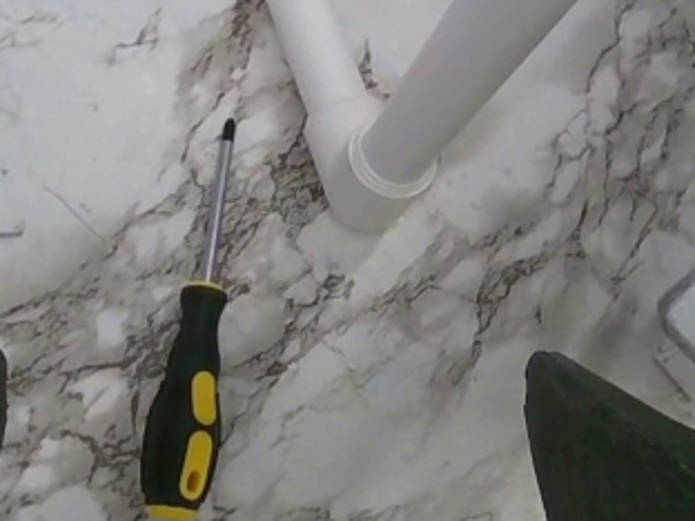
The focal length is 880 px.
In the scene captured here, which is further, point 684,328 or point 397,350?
point 397,350

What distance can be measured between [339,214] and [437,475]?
10.8 cm

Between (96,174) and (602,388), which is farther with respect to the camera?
(96,174)

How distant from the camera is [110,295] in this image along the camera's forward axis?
32.5cm

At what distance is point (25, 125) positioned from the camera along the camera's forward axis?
337 millimetres

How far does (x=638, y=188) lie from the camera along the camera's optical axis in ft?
1.302

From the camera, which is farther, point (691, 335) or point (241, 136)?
point (241, 136)

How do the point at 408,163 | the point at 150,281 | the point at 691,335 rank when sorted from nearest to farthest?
the point at 691,335
the point at 408,163
the point at 150,281

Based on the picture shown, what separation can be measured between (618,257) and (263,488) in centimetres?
18.2

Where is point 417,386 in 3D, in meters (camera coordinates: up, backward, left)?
(-0.049, -0.344, -0.027)

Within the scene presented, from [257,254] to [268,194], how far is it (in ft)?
0.086

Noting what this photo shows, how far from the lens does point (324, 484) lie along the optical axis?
32.4cm

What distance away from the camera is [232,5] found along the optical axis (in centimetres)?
37.5

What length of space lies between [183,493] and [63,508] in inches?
1.85

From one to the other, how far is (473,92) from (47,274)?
0.172m

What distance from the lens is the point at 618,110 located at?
0.407 meters

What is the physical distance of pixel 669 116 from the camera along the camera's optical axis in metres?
0.413

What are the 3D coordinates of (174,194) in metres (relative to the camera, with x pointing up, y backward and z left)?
(0.026, -0.343, 0.068)

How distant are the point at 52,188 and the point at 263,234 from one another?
84 millimetres

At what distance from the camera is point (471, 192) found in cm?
37.6

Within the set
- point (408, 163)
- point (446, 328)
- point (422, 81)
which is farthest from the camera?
point (446, 328)

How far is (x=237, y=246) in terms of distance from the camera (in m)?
0.343

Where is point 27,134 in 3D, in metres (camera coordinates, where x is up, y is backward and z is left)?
(0.049, -0.336, 0.125)
